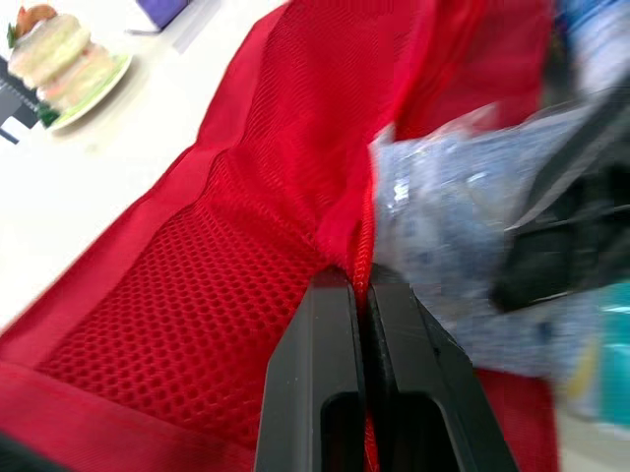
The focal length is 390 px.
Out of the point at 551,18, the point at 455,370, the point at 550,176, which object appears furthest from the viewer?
the point at 551,18

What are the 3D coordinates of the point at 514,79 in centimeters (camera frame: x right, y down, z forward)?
(7.0, -5.6, 13.5)

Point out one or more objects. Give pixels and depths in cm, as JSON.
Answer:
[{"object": "red pouch", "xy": [187, 294], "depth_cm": 11.8}]

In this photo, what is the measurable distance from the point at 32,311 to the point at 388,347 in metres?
0.134

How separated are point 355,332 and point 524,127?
0.072 m

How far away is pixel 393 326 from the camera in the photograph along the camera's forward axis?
6.6cm

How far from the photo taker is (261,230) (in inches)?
4.81

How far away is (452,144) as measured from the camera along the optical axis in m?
0.102

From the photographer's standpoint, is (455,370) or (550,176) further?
(550,176)

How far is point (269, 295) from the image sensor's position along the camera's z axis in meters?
0.107

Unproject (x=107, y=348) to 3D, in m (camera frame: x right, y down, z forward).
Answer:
(-0.061, 0.033, 0.113)

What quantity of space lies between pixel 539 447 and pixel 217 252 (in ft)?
0.323

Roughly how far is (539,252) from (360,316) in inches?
1.67

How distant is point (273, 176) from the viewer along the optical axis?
13.7 centimetres

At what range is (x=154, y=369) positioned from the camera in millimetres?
103

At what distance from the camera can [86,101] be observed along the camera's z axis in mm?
365

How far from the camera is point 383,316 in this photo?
6.9 cm

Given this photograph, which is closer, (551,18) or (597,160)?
(597,160)
